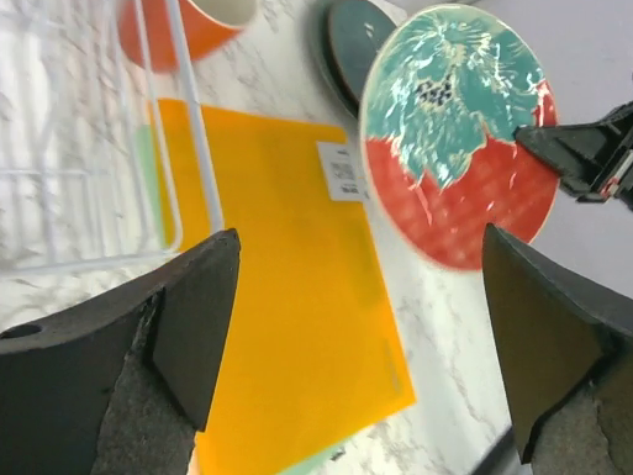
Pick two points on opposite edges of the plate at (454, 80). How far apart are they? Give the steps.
Physical size ≈ 20.8 cm
Edges: (455, 5), (460, 269)
Size in the image = √((460 - 455)² + (269 - 5)²) = 264 px
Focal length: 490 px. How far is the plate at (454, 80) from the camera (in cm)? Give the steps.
Depth = focal length · physical size / size in the image = 490 · 20.8 / 264 = 38.6 cm
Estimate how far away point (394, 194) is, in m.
0.356
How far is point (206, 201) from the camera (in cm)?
40.8
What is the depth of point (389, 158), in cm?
35.6
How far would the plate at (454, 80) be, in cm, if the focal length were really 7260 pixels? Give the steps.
Depth = focal length · physical size / size in the image = 7260 · 20.8 / 264 = 572.0 cm
